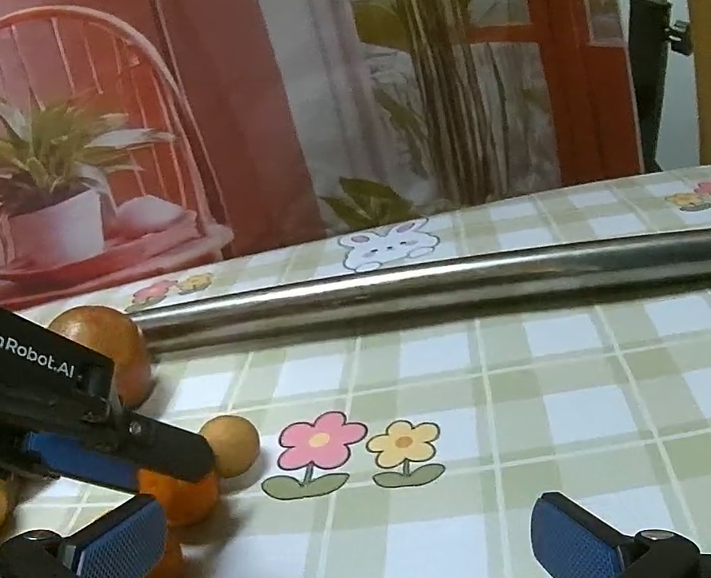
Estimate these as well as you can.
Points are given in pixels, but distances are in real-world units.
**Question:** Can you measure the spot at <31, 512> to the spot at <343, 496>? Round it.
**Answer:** ~17 centimeters.

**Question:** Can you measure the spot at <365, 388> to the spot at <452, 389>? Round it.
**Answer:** ~4 centimeters.

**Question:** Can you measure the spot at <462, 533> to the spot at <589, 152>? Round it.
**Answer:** ~56 centimeters.

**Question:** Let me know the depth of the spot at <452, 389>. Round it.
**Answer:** ~27 centimeters.

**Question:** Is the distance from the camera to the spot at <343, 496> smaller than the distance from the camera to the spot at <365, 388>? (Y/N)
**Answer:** Y.

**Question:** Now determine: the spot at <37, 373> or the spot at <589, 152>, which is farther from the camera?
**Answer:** The spot at <589, 152>.

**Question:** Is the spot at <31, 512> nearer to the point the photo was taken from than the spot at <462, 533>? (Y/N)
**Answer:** N.

